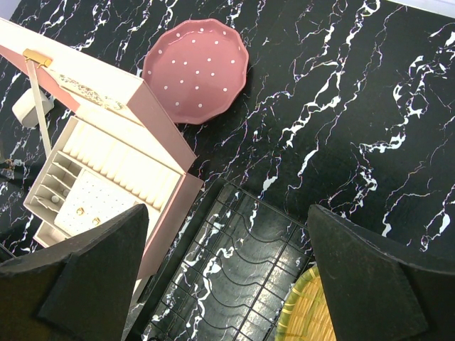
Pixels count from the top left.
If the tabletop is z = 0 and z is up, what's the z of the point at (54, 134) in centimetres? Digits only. 0.0
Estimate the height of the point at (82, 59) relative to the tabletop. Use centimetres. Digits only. 24.4
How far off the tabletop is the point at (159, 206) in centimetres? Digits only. 6.8
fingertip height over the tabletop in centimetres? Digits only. 28.8
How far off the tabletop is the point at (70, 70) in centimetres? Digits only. 24.5
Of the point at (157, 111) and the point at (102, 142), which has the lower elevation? point at (102, 142)
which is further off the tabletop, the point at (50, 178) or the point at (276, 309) point at (50, 178)
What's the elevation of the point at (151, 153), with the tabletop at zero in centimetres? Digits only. 8.0
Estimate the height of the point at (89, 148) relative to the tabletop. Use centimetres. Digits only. 6.9
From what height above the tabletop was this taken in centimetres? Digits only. 43.3
